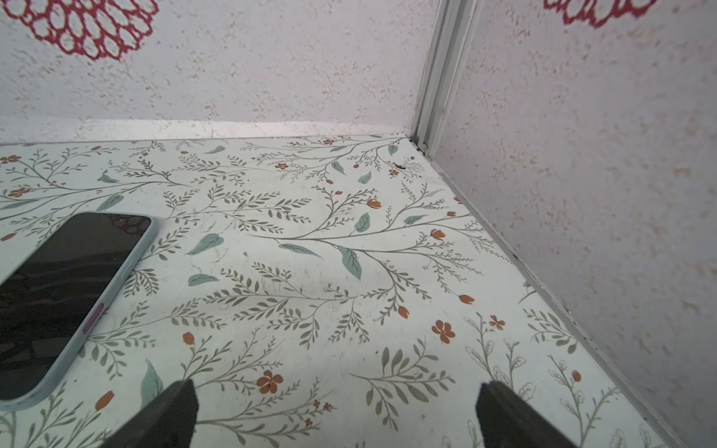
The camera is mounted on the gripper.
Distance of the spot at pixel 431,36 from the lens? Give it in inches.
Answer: Around 18.0 inches.
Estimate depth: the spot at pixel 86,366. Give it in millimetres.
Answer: Around 171 millimetres.
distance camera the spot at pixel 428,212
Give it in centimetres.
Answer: Around 33.6 centimetres.
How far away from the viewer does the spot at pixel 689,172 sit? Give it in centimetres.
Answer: Around 22.9 centimetres.
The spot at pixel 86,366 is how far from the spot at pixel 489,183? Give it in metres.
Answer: Around 0.445 metres.
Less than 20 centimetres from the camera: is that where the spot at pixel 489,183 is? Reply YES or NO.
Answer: NO.
